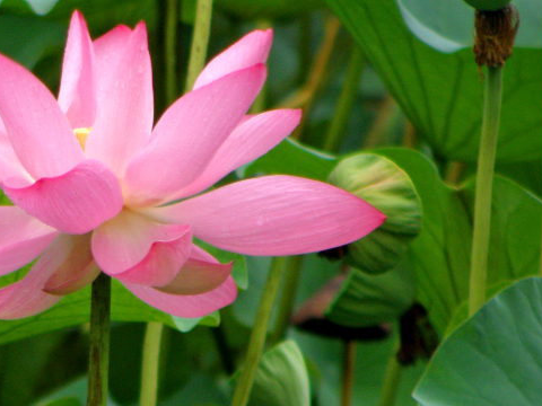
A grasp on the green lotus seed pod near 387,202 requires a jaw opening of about 68 mm.
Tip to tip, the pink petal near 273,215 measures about 97 mm.
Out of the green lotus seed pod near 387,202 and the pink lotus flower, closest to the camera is the pink lotus flower.
